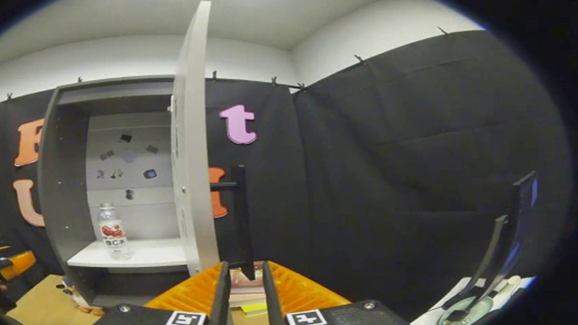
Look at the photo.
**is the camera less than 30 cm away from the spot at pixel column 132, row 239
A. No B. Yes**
A.

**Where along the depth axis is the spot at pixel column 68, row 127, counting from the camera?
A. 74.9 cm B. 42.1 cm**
B.

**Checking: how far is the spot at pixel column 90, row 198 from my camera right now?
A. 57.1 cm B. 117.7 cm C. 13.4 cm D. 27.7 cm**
A.

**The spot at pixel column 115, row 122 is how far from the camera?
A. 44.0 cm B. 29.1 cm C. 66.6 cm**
C.

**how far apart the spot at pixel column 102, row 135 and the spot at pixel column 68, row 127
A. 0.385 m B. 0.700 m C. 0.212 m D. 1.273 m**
C.

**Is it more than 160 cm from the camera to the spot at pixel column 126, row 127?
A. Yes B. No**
B.

